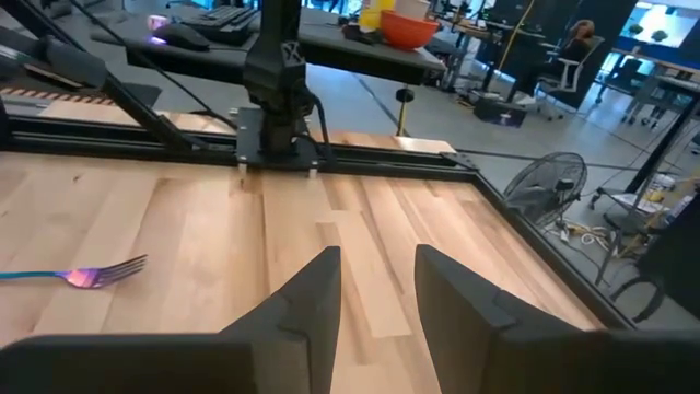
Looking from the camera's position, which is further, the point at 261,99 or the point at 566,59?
the point at 566,59

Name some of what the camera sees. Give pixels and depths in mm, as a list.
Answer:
- fork [81, 275]: 323 mm

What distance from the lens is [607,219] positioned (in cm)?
250.0

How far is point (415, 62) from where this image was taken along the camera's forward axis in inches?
32.40

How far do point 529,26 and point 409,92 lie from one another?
369.1 centimetres

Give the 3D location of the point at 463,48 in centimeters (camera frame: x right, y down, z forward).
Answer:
(151.3, -196.2, 458.7)

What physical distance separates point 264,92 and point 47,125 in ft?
0.998

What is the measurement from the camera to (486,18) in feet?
14.036

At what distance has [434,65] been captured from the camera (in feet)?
2.720

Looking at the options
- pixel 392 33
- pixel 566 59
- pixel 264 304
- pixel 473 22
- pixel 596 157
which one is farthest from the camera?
pixel 473 22

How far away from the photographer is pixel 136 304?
1.025 feet

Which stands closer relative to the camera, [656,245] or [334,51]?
[334,51]

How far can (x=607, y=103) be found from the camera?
4661mm

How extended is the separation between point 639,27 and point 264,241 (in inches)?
197.39

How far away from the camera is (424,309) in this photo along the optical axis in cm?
9.5

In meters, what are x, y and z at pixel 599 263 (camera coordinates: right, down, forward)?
(1.498, 0.374, 2.079)

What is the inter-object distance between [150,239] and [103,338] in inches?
15.48

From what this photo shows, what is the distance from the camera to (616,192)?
2790 millimetres
